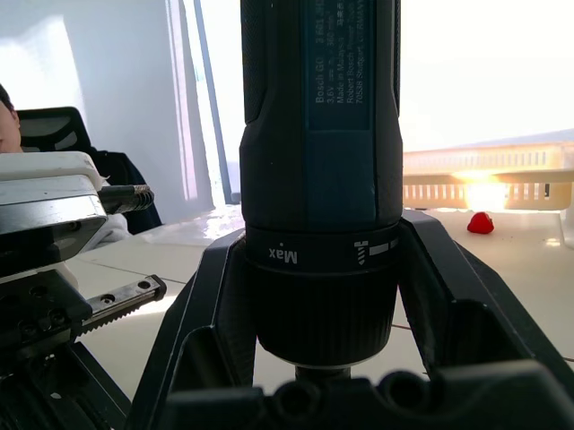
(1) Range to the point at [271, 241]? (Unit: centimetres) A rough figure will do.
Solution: 7
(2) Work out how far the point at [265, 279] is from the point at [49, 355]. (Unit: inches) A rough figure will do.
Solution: 5
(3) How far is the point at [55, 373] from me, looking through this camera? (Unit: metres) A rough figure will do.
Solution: 0.13
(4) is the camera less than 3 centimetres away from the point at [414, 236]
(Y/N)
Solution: N
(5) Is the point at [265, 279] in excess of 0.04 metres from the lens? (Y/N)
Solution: Y
